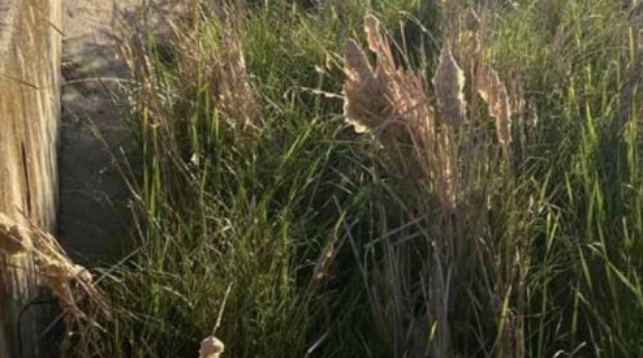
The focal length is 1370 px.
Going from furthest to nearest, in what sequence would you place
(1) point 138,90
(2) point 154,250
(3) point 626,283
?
(1) point 138,90
(2) point 154,250
(3) point 626,283

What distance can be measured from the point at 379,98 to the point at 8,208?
3.04 ft

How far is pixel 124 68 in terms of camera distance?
14.1 feet

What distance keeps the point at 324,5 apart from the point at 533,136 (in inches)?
43.2

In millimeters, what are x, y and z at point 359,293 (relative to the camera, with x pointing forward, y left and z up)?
(2860, -80, -240)

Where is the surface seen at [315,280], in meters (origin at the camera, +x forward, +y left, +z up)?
(2.58, 0.01, -0.19)

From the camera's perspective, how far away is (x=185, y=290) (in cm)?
282

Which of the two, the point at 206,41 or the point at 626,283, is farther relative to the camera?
the point at 206,41

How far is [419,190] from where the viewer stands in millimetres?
2814

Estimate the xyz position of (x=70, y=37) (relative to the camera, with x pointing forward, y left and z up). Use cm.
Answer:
(445, 81, 46)

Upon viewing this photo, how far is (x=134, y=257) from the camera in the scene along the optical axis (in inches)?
128

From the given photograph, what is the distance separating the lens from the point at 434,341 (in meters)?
2.51

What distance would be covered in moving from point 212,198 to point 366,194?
34 cm

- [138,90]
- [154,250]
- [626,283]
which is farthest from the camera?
[138,90]

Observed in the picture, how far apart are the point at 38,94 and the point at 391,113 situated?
1394 mm

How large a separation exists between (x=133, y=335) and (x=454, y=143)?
79cm

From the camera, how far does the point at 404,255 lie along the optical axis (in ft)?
9.37

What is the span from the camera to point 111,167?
12.3ft

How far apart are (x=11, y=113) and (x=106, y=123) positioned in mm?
1049

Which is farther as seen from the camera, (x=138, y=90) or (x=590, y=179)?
(x=138, y=90)

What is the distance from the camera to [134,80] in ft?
11.8

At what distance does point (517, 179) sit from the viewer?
2.98 meters
